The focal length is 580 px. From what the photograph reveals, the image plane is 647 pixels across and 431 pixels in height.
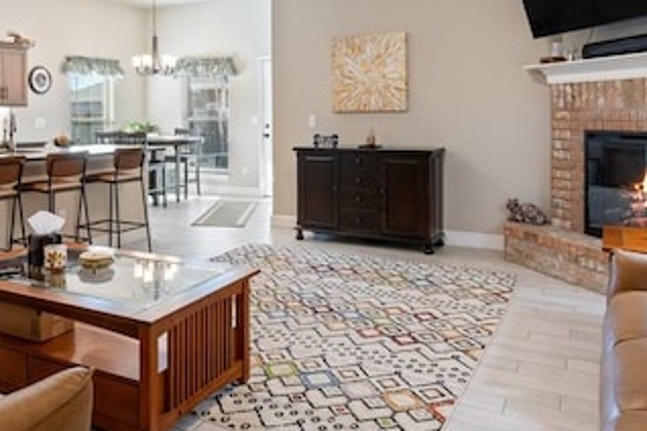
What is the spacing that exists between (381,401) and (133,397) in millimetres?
1107

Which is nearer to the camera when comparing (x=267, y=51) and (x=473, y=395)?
(x=473, y=395)

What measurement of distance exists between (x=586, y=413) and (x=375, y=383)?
2.85 feet

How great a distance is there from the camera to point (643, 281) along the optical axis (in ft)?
8.96

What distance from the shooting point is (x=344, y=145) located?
6.19 metres

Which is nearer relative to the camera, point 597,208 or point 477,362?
point 477,362

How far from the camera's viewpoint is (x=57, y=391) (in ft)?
4.30

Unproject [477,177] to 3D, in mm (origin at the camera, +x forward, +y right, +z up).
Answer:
(5708, 1402, 393)

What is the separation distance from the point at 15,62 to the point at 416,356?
20.8 feet

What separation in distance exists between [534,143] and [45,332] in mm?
4420

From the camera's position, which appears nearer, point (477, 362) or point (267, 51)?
point (477, 362)

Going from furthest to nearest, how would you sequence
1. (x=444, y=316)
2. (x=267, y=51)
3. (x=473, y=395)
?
(x=267, y=51), (x=444, y=316), (x=473, y=395)

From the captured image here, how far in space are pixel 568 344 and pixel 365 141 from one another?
304 centimetres

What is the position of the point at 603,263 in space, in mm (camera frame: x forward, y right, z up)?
(4436, 1898, -287)

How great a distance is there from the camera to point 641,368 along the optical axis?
195cm

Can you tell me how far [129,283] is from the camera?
8.40 feet

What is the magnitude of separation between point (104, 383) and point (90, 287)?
0.41m

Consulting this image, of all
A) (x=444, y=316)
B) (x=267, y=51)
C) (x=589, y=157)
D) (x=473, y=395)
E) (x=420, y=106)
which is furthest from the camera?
(x=267, y=51)

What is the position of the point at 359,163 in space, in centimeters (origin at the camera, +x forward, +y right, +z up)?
(554, 31, 51)

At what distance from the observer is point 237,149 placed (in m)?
9.34

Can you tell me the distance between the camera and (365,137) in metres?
6.10

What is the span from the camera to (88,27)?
8.26m

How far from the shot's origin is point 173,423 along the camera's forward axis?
2.38 meters
